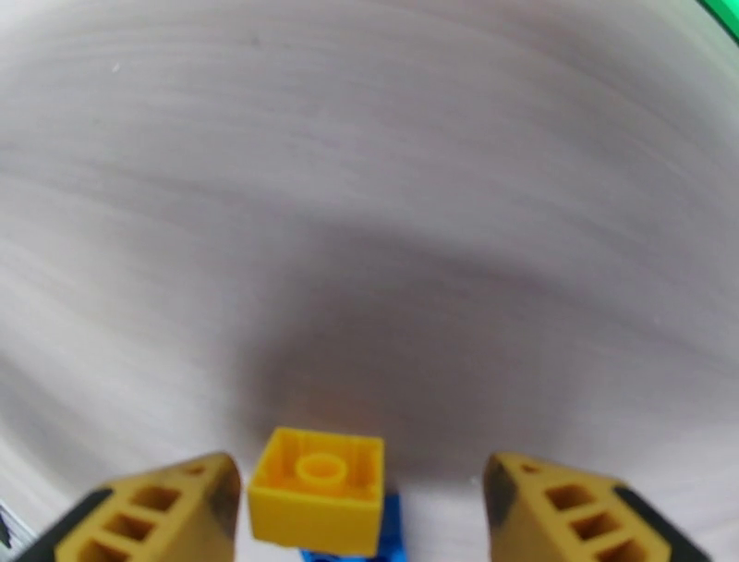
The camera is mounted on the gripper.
Tell the distance of the fingers tips to the blue studded plastic brick at (391, 551).

Around 3 cm.

State whether the yellow brick at (317, 486) appears left or right of the gripper.

Left.

